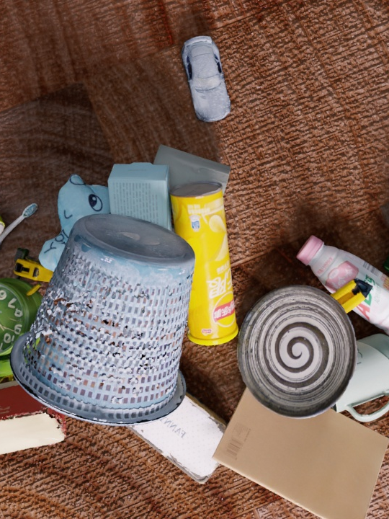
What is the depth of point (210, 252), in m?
0.846
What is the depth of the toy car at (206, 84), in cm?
95.2
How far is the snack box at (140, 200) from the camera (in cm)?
88.8
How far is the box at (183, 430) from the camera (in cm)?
91.8
